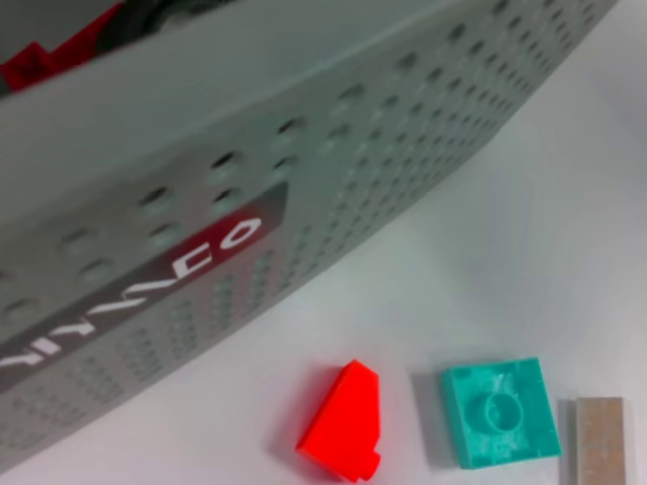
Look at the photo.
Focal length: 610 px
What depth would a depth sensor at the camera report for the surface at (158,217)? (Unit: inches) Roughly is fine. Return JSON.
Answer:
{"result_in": 3}
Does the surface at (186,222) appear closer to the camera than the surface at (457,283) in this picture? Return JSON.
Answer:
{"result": true}
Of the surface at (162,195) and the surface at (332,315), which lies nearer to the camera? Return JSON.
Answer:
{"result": "surface at (162,195)"}
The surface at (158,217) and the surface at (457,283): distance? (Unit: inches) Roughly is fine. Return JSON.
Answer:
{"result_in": 6}
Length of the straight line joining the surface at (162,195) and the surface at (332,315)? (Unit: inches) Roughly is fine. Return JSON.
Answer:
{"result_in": 5}
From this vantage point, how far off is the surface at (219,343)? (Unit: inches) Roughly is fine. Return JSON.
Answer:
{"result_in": 8}
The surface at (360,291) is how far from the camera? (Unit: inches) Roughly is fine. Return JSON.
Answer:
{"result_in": 8}
